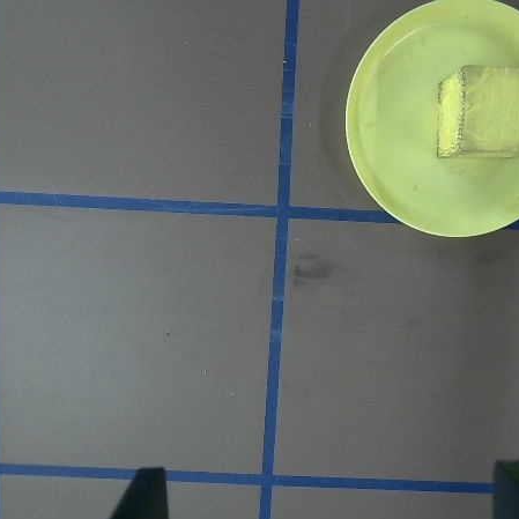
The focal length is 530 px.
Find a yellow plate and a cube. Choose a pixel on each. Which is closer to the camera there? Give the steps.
Yellow plate: at (451, 197), depth ≈ 44.6 cm
Cube: at (489, 106), depth ≈ 38.6 cm
Comparison: 38.6 < 44.6
Answer: cube
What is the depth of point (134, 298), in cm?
45.5
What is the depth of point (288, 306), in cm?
45.9
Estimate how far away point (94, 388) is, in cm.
46.5
